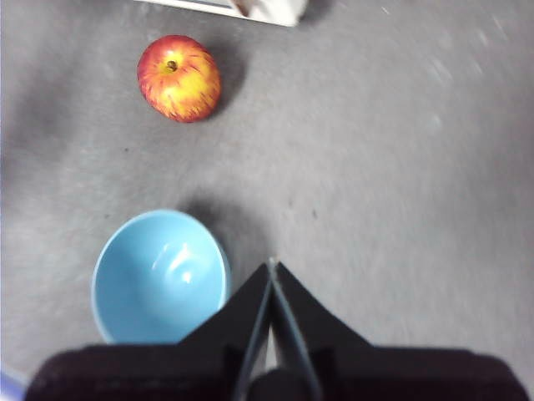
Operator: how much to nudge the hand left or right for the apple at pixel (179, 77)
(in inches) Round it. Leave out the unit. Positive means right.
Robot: -3
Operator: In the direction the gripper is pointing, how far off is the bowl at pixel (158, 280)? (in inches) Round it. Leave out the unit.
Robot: 8
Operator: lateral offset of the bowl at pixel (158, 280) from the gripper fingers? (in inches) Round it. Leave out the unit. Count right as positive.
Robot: -4
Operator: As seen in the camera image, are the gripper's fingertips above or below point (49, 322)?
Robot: above
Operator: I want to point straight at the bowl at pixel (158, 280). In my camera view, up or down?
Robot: down
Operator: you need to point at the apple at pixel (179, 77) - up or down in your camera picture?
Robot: up
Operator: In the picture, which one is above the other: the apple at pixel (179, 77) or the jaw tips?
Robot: the apple at pixel (179, 77)
